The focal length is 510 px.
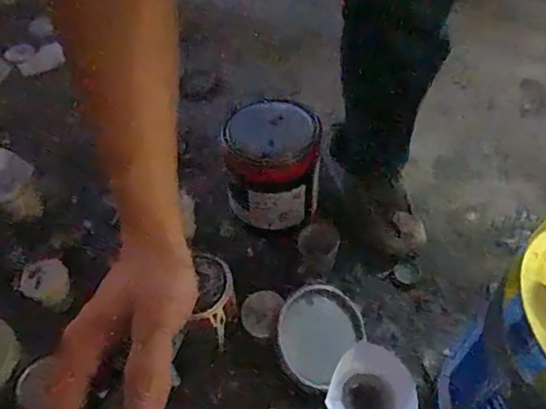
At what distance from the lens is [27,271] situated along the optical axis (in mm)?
742

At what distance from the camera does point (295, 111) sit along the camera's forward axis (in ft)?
2.64

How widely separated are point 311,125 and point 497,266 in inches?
15.14

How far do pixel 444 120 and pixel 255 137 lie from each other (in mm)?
436

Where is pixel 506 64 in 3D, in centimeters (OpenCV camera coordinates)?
(50.3, -30.3, 109.4)

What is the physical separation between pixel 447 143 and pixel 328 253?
354 millimetres

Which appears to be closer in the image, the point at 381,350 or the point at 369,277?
the point at 381,350

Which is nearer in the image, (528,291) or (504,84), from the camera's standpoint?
(528,291)

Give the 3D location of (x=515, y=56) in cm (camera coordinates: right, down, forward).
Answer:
(52.7, -32.2, 110.0)

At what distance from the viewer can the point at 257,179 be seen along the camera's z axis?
2.553 ft

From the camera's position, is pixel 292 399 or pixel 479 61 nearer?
pixel 292 399

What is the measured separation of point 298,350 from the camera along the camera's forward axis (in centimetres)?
71.7

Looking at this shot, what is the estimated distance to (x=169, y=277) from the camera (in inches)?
12.81

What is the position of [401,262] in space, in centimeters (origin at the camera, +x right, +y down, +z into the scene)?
(20.8, 9.4, 82.3)

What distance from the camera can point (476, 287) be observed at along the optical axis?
0.81m

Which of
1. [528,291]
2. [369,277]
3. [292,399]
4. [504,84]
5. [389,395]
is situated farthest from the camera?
[504,84]

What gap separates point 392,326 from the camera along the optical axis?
0.78 metres

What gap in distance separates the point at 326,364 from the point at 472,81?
2.255 ft

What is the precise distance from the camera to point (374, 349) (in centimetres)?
68.1

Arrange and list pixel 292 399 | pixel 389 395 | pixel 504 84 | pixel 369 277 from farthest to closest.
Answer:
pixel 504 84, pixel 369 277, pixel 292 399, pixel 389 395

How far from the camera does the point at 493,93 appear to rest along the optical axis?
1051mm

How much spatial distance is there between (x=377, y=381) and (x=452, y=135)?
1.781ft

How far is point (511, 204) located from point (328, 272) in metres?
0.36
